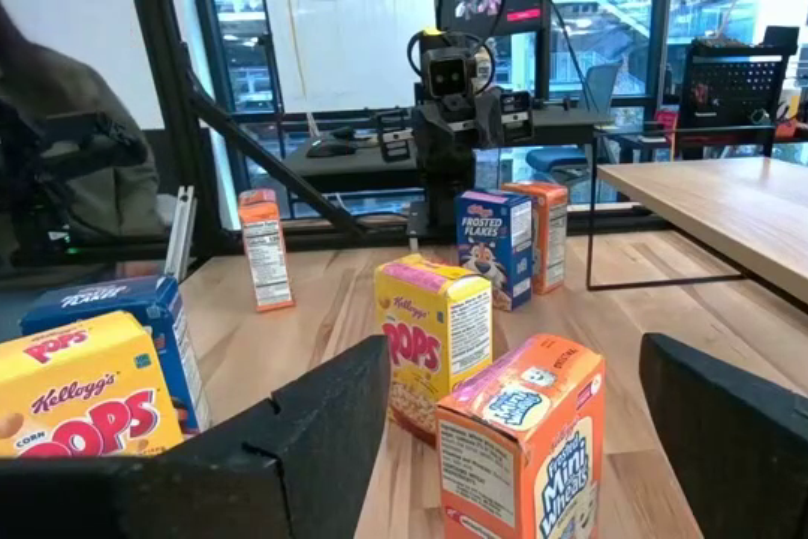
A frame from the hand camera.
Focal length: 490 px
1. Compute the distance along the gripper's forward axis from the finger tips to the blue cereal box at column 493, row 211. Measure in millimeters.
393 millimeters
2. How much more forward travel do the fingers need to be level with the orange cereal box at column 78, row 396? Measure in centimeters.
10.5 centimeters
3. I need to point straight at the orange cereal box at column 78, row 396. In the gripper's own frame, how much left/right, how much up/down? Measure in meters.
left: 0.208 meters and down: 0.086 meters
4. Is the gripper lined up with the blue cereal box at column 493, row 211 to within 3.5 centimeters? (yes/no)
no
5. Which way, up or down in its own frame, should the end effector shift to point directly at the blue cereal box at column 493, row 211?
down
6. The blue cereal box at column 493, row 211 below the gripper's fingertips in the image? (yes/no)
no
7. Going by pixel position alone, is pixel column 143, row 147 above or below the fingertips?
above
